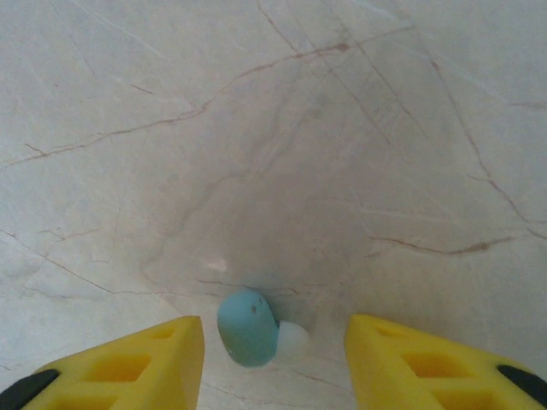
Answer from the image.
The loose earbud at pixel 293,340 is at a depth of 9.4cm.
Straight-line distance, the loose earbud at pixel 293,340 to pixel 203,105: 6.8cm.
Relative to the camera, pixel 190,237 sits at a depth of 9.9cm.
The distance from the camera to pixel 290,42 comes out to 7.4cm.
Pixel 478,204 appears at a camera distance of 7.3cm.
Of pixel 20,182 and pixel 261,339, the more remote from the camera is pixel 20,182.
The distance separating pixel 290,42 and pixel 423,44 is roughly 2.8cm.
